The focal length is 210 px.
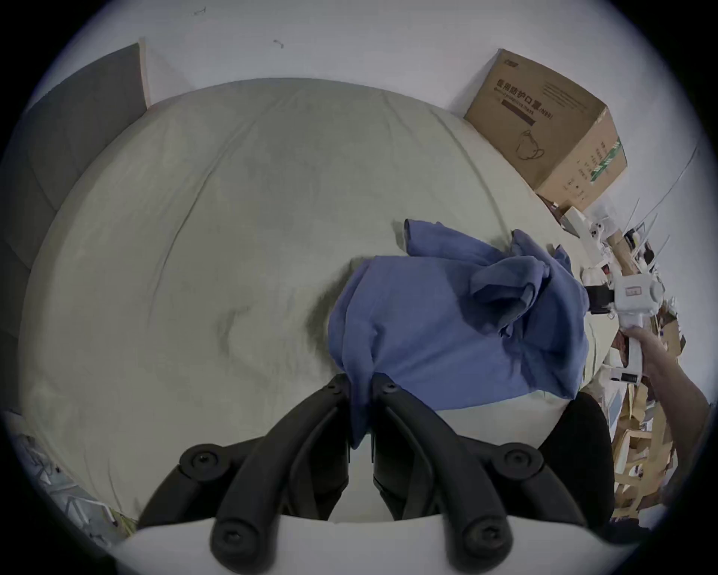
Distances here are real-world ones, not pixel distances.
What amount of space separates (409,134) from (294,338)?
0.490 metres

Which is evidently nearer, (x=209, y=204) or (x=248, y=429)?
(x=248, y=429)

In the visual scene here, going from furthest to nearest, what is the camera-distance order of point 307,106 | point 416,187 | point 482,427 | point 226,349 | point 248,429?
point 307,106
point 416,187
point 482,427
point 226,349
point 248,429

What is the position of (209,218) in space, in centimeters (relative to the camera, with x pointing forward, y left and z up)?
(18.7, 16.3, 7.7)

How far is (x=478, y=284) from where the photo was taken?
202mm

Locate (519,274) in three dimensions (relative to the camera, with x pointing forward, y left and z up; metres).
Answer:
(0.176, -0.163, 0.014)

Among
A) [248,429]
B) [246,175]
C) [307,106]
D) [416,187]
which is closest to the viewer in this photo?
[248,429]

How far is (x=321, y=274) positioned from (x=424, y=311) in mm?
99

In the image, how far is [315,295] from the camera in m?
0.182

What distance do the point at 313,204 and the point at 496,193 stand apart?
0.408 m

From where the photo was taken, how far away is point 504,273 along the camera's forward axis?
0.614 ft

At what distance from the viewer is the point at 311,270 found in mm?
191

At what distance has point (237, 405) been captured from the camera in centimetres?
12.8

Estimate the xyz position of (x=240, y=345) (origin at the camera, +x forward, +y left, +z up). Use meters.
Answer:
(0.148, 0.094, -0.045)

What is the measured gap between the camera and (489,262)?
0.246 meters

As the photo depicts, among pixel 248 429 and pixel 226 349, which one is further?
pixel 226 349

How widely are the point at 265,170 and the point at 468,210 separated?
0.312 metres

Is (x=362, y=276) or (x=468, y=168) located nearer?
(x=362, y=276)

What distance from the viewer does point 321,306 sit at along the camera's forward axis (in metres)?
0.179

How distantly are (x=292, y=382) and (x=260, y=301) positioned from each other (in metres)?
0.071

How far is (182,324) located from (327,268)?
0.142 metres

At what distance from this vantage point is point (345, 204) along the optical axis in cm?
23.9

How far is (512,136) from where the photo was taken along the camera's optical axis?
56.6cm
